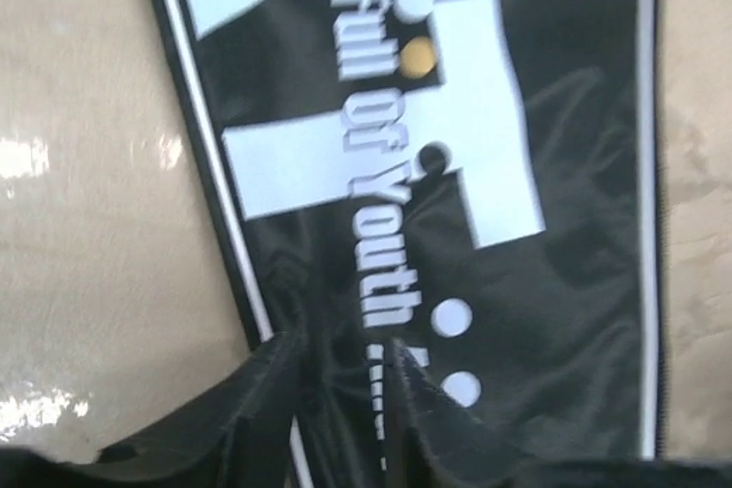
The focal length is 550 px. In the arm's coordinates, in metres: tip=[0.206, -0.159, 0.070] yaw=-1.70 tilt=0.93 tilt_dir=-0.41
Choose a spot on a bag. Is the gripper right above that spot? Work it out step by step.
Bag: pixel (418, 90)
Spot straight below the gripper: (305, 335)
Error right in the image: about 0.033 m
Error up in the image: about 0.081 m
Image right, in the arm's axes = (cos(yaw), sin(yaw)) = (cos(-1.70), sin(-1.70)) = (-0.129, -0.992)
Image up, in the arm's axes = (-sin(yaw), cos(yaw)) = (0.992, -0.129)
Move = error right * image right + error up * image up = 0.033 * (-0.129, -0.992) + 0.081 * (0.992, -0.129) = (0.076, -0.043) m
New position = tip + move = (0.206, -0.159) + (0.076, -0.043) = (0.282, -0.202) m
Distance to move = sqrt(0.076^2 + (-0.043)^2) = 0.087 m
Lined up (within 0.02 m)? 0.087 >= 0.02, so no
